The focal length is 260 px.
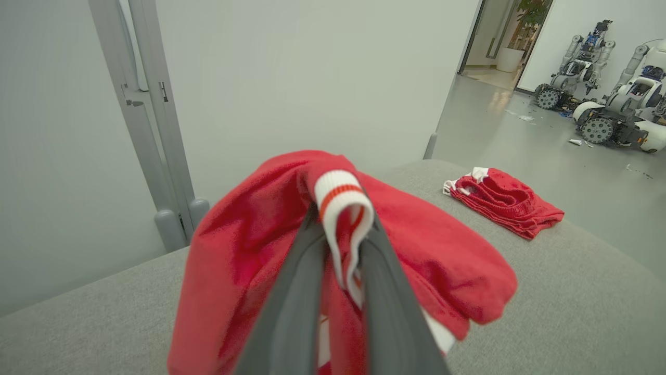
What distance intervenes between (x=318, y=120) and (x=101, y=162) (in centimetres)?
46.0

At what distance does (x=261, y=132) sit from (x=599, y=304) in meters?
0.647

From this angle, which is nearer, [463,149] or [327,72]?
[327,72]

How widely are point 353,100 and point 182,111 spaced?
0.434m

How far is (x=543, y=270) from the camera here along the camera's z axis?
34.5 cm

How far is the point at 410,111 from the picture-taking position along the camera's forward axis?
36.11 inches

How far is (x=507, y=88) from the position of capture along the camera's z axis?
11.989ft

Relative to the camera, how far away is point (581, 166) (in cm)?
195.6

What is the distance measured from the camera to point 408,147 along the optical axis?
1.033 m

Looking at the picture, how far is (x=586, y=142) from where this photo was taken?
2.453 m

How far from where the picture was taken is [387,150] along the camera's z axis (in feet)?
3.127

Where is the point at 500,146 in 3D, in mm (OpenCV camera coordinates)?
(1396, -272, 2085)

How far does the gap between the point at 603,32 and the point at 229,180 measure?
4.076 m

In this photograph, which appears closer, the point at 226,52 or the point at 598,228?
the point at 226,52

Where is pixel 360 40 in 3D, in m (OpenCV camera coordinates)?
(0.071, -0.351, 0.637)

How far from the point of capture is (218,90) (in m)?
0.490

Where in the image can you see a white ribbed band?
(341, 202)

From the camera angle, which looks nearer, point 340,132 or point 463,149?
point 340,132
